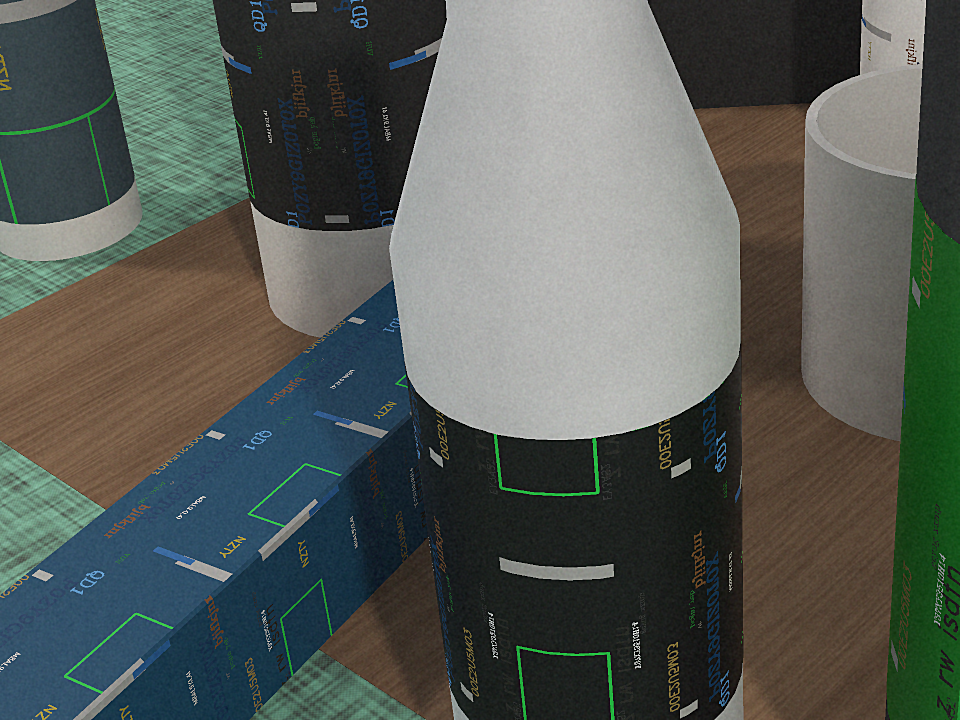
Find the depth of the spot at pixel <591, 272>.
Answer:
Estimated at 0.252m.
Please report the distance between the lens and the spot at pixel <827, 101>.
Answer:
The depth is 0.452m.
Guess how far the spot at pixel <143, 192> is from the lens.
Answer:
0.631m, roughly.
